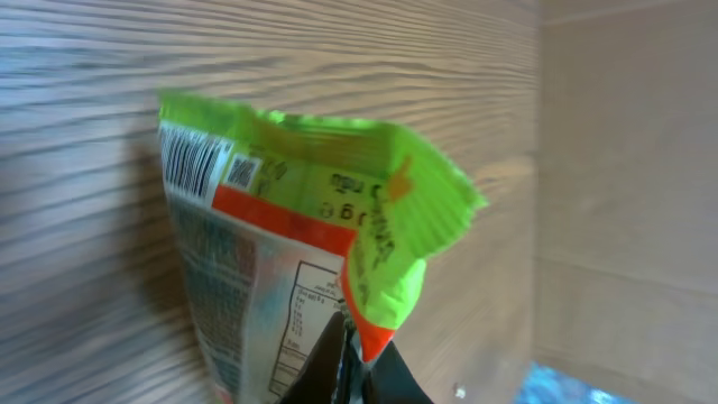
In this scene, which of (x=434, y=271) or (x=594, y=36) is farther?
(x=594, y=36)

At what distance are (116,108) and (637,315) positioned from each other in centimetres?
74.9

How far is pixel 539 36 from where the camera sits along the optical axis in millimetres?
601

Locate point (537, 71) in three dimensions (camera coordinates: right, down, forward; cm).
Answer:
(30.5, -21.6, 60.5)

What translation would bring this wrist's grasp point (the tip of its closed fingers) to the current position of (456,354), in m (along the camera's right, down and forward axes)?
(0.123, 0.153, 0.348)

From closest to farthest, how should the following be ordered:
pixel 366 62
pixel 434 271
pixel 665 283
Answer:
pixel 366 62
pixel 434 271
pixel 665 283

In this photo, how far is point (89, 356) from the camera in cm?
15.8

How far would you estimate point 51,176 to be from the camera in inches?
5.64

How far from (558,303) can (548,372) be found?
14.5cm

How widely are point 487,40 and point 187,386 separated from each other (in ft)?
1.516

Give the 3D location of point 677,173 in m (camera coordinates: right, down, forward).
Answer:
(0.473, -0.040, 0.530)

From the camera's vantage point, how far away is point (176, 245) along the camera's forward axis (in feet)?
0.598

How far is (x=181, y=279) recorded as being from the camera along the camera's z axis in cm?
18.6

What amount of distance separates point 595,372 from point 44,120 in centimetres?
81.8

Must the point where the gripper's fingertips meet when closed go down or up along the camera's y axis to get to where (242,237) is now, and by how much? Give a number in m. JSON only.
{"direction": "up", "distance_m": 0.020}

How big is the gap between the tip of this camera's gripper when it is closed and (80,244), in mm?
131

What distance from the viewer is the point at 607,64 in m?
0.558

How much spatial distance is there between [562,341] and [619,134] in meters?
0.381

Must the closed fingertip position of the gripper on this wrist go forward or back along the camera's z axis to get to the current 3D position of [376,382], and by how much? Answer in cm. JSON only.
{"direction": "back", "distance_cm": 3.4}

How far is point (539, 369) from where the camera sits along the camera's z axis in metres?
0.704

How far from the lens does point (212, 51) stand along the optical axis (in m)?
0.189

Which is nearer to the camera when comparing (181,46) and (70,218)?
(70,218)

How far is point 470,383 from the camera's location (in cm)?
48.4

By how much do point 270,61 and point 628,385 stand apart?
2.508 ft

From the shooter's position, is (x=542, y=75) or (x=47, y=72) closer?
(x=47, y=72)

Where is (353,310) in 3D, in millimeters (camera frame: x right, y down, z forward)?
(0, 27, 88)

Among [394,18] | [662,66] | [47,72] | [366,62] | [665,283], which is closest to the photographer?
[47,72]
